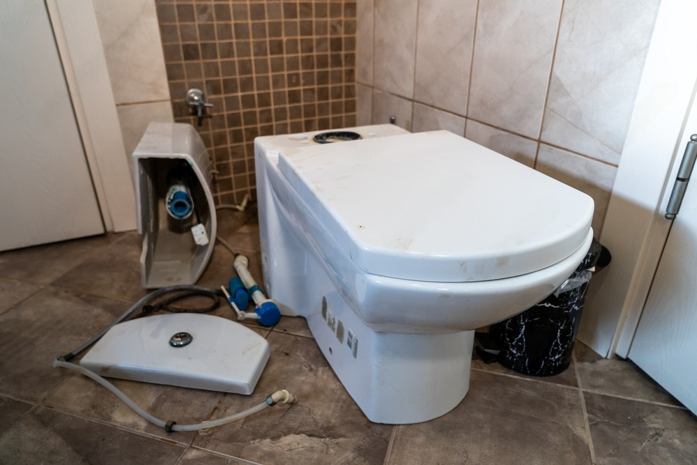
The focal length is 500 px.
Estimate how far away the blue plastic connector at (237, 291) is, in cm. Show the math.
Edge pixels: (232, 277), (245, 310)
Actual span ≈ 8.0 cm
Span in pixels = √((245 − 232)² + (310 − 277)²) = 35 px
Distance from the camera = focal length × actual span ÷ span in pixels = 500 × 8.0 ÷ 35 = 114.3 cm
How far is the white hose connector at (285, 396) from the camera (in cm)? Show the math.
Edge pixels: (271, 396), (295, 397)
Actual span ≈ 4.3 cm
Span in pixels = √((295 − 271)² + (397 − 396)²) = 24 px
Distance from the camera = focal length × actual span ÷ span in pixels = 500 × 4.3 ÷ 24 = 89.6 cm
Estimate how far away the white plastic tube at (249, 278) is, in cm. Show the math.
Edge pixels: (236, 255), (260, 306)
Actual span ≈ 13.4 cm
Span in pixels = √((260 − 236)² + (306 − 255)²) = 56 px
Distance from the camera = focal length × actual span ÷ span in pixels = 500 × 13.4 ÷ 56 = 119.6 cm
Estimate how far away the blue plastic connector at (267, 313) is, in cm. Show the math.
Edge pixels: (254, 312), (280, 312)
Actual span ≈ 5.5 cm
Span in pixels = 280 − 254 = 26 px
Distance from the camera = focal length × actual span ÷ span in pixels = 500 × 5.5 ÷ 26 = 105.8 cm
